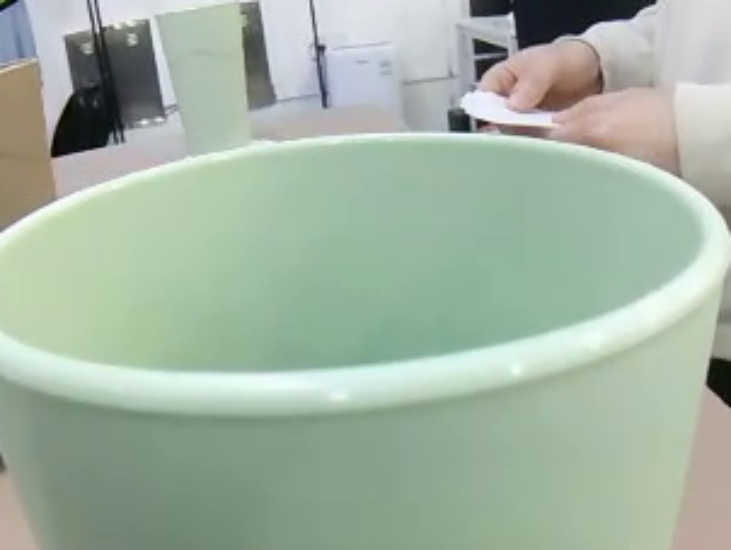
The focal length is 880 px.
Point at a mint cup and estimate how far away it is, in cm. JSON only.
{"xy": [340, 403], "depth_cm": 5.8}
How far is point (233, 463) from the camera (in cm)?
6.0
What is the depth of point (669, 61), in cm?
56.0
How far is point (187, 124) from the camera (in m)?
0.85
